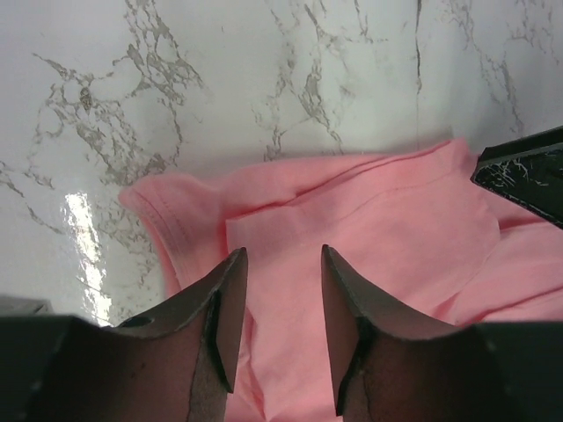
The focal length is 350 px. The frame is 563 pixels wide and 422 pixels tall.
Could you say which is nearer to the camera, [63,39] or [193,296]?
[193,296]

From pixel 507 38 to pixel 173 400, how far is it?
0.28 meters

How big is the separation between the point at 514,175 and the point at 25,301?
25.6 centimetres

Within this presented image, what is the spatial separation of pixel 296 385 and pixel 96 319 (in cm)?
11.5

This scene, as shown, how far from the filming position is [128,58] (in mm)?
154

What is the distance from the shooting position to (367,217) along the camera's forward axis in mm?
202

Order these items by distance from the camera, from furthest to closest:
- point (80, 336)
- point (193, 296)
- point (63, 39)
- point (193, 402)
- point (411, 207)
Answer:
point (411, 207)
point (63, 39)
point (193, 296)
point (193, 402)
point (80, 336)

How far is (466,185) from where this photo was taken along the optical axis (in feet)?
0.74

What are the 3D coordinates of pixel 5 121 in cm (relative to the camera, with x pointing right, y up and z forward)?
(-11.7, 3.8, 14.3)

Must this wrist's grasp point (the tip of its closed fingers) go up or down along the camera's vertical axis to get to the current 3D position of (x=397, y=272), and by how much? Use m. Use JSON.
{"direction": "down", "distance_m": 0.020}

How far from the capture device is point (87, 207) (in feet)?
0.52

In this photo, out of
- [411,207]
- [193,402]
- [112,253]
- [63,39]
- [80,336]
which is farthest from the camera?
[411,207]

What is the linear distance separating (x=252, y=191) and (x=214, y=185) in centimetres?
1.9

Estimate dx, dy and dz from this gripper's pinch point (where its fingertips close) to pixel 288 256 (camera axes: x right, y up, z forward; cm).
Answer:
(0.3, -0.4, 2.7)

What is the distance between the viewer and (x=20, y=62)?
14.1 cm

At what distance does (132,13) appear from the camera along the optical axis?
5.96 inches

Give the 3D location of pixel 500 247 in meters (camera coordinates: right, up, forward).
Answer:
(0.153, -0.025, 0.244)

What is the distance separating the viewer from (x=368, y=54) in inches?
7.69

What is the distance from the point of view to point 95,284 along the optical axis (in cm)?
16.6

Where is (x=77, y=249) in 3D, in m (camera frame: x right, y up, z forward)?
(-0.098, -0.017, 0.161)

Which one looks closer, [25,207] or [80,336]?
[80,336]

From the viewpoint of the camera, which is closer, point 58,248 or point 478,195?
point 58,248

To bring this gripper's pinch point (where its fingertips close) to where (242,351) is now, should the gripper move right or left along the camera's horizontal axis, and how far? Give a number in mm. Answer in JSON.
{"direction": "left", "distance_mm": 22}

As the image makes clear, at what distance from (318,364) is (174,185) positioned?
13.7 cm

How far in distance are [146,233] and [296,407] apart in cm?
14.3

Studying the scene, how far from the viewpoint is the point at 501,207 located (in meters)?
0.24

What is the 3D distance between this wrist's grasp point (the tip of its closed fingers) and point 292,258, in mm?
29
